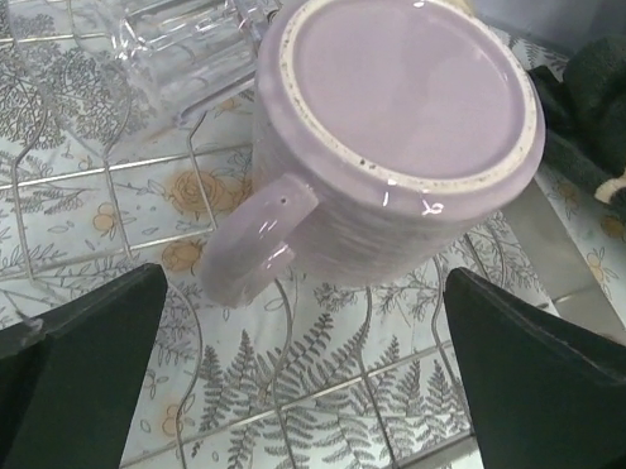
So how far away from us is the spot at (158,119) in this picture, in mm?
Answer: In camera coordinates, the spot at (158,119) has a depth of 211 millimeters.
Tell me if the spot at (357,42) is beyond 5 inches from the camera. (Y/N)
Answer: Y
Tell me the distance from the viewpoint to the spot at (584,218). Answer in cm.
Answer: The distance between the lens and the spot at (584,218) is 33.3 centimeters.
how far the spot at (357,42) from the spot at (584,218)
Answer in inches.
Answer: The estimated distance from the spot at (584,218) to the spot at (357,42) is 9.7 inches.
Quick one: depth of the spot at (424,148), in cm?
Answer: From where the picture was taken, the spot at (424,148) is about 15.0 centimeters away.
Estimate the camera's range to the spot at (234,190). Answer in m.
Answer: The camera is separated from the spot at (234,190) by 0.282 meters.
